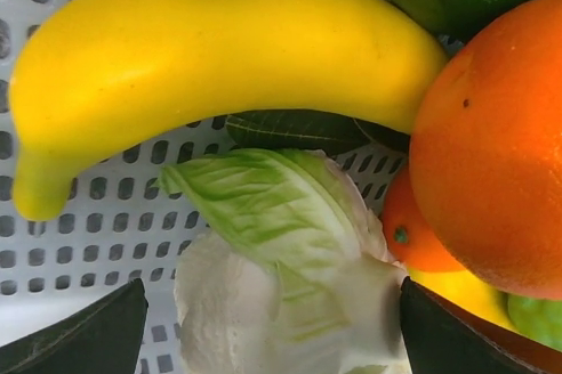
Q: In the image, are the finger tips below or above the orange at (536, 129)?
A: Below.
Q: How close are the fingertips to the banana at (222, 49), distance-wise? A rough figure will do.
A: 8cm.
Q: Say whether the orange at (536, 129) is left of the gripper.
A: No.
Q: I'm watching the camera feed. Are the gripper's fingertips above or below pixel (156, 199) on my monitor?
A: Below.
